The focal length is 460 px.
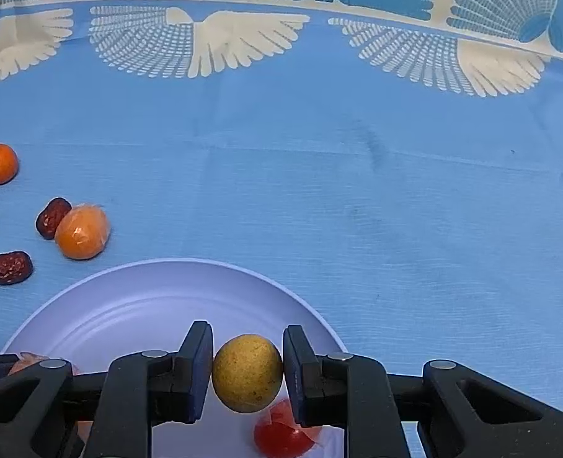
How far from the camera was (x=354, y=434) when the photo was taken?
0.222 feet

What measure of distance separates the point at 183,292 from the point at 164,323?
2.2 centimetres

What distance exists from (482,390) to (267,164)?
0.296 meters

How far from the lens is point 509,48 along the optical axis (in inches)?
19.73

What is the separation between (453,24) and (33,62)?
53.0 centimetres

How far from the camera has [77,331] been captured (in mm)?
250

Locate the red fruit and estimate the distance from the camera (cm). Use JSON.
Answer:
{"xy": [284, 434], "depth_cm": 20.2}

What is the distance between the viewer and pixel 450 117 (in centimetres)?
40.8

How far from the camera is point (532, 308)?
0.895 ft

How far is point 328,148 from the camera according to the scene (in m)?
0.374

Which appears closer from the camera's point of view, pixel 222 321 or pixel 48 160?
pixel 222 321

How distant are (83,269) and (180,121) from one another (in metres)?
0.167

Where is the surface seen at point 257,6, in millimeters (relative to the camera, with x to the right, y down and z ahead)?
(-26, -270, 517)

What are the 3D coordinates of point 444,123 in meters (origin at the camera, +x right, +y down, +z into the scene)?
(0.151, -0.096, 0.401)

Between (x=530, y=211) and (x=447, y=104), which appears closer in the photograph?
(x=530, y=211)

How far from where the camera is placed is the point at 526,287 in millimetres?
284

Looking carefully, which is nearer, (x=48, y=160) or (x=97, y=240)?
(x=97, y=240)

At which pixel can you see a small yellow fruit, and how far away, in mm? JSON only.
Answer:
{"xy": [248, 372], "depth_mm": 126}

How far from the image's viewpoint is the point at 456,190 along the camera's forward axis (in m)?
0.344
